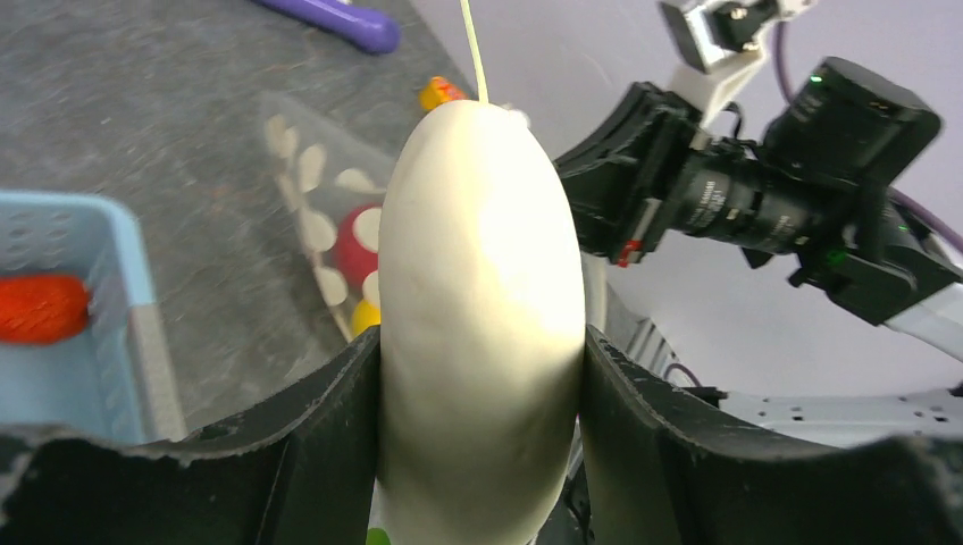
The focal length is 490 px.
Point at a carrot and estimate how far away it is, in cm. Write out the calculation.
Location: (44, 300)
Opposite edges: (44, 275), (44, 344)
Apparent span = 344 - 275 = 69 px
True span ~ 3.8 cm
Distance = focal length * true span / apparent span = 490 * 3.8 / 69 = 27.0 cm
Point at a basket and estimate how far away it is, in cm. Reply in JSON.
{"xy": [89, 383], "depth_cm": 28.3}
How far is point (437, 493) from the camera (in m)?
0.11
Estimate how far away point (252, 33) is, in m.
0.51
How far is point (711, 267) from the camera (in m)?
0.74
